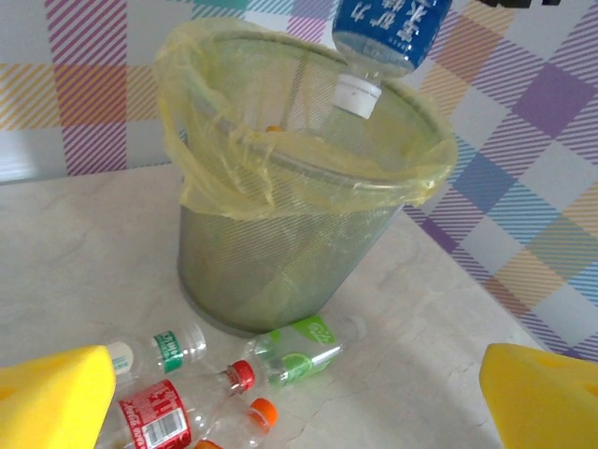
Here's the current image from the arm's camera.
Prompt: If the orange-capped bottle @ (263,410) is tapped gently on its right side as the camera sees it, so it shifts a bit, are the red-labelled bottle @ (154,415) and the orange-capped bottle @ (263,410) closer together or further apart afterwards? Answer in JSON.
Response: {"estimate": "closer together"}

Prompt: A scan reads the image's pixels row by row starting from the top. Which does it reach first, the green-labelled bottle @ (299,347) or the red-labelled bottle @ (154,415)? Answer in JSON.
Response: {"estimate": "the green-labelled bottle"}

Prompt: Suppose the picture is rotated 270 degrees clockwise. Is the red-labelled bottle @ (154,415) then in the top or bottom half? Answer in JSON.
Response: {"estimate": "bottom"}

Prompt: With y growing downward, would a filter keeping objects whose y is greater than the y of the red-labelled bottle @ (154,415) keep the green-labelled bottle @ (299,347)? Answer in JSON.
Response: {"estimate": "no"}

